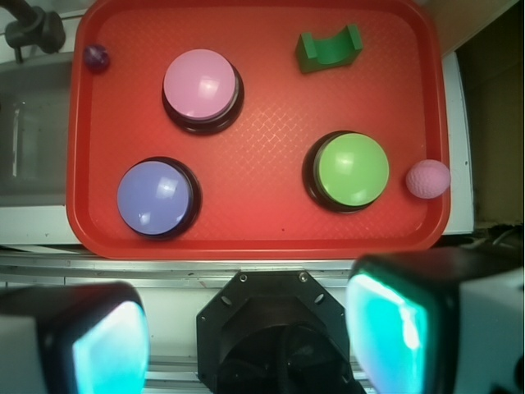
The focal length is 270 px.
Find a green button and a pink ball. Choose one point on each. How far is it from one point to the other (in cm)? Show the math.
Green button: at (353, 168), depth ≈ 26.6 cm
Pink ball: at (427, 179), depth ≈ 26.4 cm
Gap in the image plane ≈ 7.8 cm
Depth gap = 26.6 − 26.4 = 0.2 cm
Straight-line distance = √(gap in the image plane² + depth gap²) = √(7.8² + 0.2²) = 7.8 cm
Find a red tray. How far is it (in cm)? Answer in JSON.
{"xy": [263, 233], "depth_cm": 29.8}
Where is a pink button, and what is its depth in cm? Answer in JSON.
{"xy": [200, 85], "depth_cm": 26.5}
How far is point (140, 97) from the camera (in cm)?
30.3
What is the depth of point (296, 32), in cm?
30.9
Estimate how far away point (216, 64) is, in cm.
26.5
